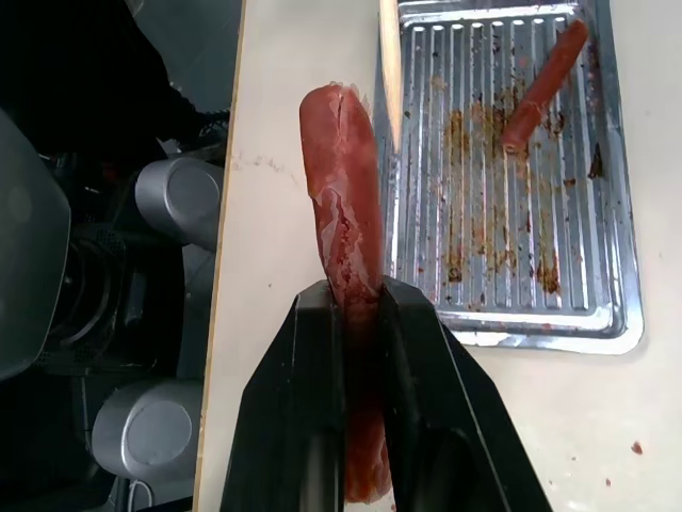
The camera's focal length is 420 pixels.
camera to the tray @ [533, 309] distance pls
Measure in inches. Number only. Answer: 8.6
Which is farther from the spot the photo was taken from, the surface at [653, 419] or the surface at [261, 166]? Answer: surface at [261, 166]
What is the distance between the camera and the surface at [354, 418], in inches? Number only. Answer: 3.3
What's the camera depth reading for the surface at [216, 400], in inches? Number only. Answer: 9.6
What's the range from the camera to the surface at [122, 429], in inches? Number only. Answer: 14.0
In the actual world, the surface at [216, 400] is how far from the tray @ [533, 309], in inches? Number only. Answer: 7.1
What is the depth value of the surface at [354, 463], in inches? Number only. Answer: 3.3
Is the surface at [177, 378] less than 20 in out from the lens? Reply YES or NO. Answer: YES
